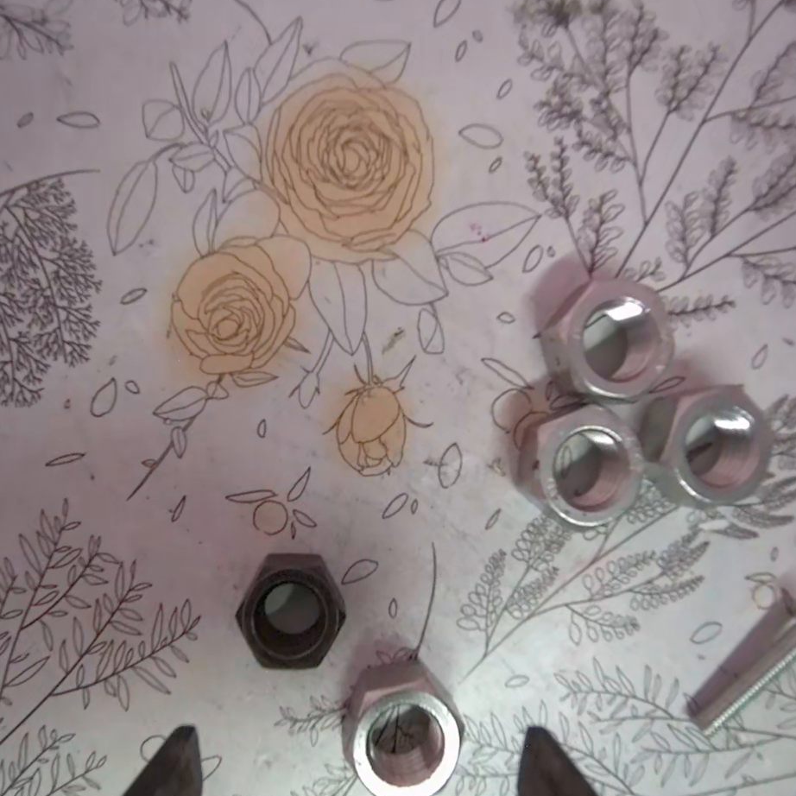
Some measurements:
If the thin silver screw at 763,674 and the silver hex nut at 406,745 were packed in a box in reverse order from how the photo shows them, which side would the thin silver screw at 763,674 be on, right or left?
left

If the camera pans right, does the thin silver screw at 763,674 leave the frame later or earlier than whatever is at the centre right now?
later

